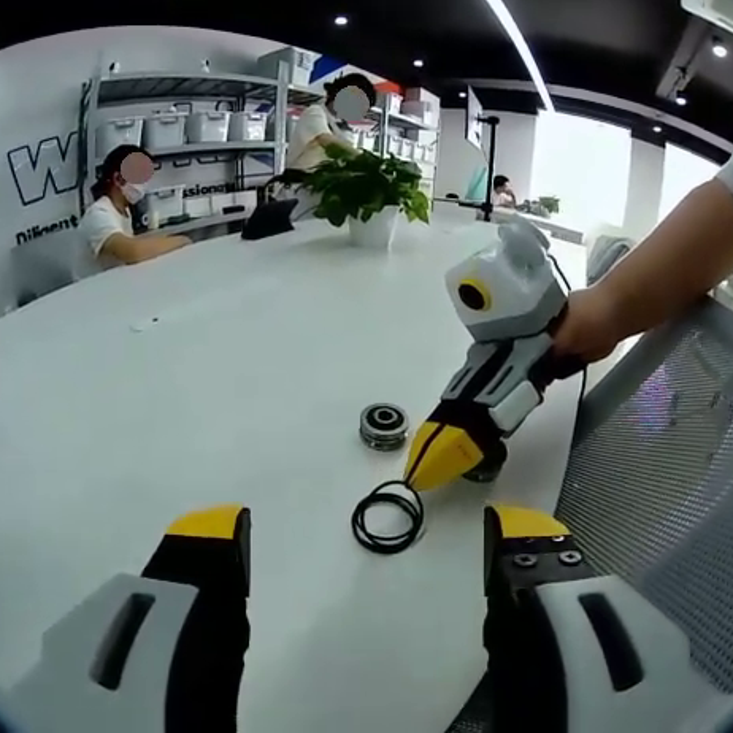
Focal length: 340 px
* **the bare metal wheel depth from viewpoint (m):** 0.27
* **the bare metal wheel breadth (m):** 0.04
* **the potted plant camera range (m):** 0.79
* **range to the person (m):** 0.82
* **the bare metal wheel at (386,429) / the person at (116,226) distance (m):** 1.19
